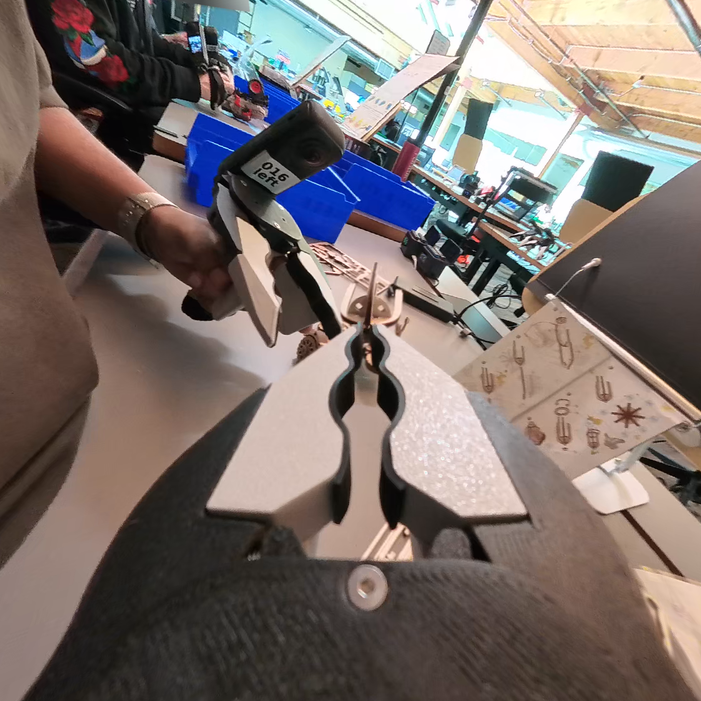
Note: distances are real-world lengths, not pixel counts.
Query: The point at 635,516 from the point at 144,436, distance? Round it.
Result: 22 inches
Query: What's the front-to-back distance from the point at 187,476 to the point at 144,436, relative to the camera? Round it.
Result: 7 inches
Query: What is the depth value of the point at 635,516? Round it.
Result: 16 inches
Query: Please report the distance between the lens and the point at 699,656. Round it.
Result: 11 inches
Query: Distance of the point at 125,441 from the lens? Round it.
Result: 9 inches
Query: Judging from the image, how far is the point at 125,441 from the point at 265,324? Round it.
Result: 5 inches
